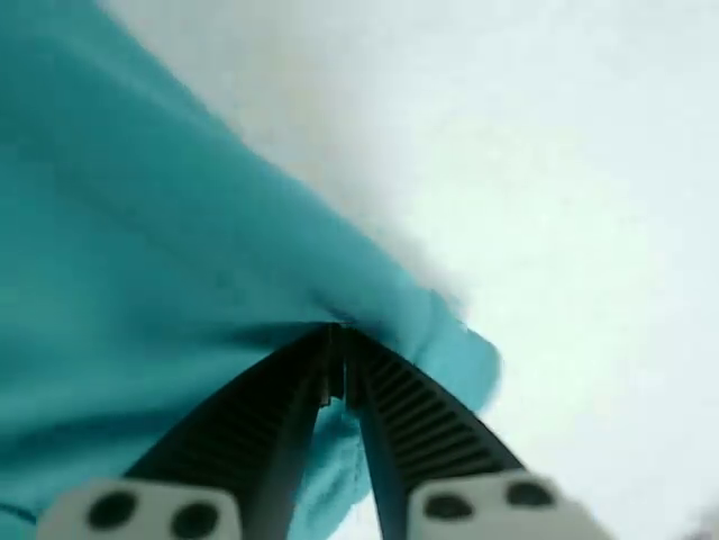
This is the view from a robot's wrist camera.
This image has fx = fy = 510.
A string stretched from the spot at (455, 357) to the teal shirt @ (145, 271) would measure eight centimetres.
The distance from the camera to the teal shirt @ (145, 271) comes out to twelve centimetres.
Ranking the spot at (237, 426) and the spot at (677, 133) by depth, the farther comes out as the spot at (677, 133).
